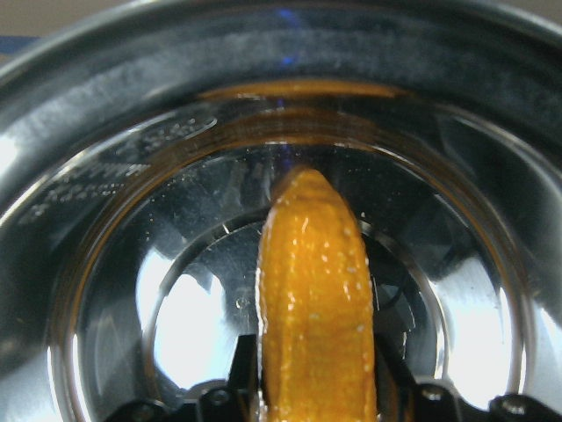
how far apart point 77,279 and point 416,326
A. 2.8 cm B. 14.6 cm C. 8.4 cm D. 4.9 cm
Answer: B.
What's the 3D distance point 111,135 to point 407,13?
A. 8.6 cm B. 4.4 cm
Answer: A.
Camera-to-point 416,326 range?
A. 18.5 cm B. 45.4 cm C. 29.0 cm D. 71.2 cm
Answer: A.
